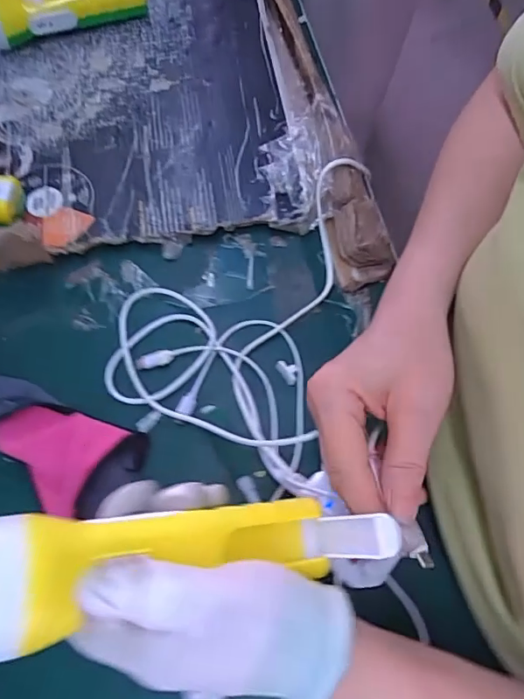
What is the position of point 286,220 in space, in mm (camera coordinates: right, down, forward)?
(22, -117, 443)

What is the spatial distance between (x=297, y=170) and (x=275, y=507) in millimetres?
312

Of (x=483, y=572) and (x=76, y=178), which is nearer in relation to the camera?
(x=483, y=572)

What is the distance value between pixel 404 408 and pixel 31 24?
21.12 inches

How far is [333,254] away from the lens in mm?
434

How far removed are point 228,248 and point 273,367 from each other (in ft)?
0.398

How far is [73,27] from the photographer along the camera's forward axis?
1.697 feet

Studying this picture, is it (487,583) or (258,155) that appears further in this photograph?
(258,155)

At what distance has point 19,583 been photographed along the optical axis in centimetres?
19.7

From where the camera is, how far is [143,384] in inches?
15.58

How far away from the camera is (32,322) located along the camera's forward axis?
42.0 cm

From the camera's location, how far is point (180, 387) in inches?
15.57

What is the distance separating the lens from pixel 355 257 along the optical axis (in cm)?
42.2

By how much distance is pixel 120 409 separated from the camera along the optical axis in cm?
39.4

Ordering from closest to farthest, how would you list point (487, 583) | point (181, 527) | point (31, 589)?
point (31, 589)
point (181, 527)
point (487, 583)

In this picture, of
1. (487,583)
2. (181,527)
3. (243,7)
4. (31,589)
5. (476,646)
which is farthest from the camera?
(243,7)

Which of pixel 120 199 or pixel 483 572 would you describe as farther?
pixel 120 199

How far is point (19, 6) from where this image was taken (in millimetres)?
487

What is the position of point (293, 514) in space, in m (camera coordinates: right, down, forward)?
(0.017, 0.088, 0.269)

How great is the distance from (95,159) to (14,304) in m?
0.156

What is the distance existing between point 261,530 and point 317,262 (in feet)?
0.832

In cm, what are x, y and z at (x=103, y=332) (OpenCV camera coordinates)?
(-13.3, -1.5, 41.7)

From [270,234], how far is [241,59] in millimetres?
206
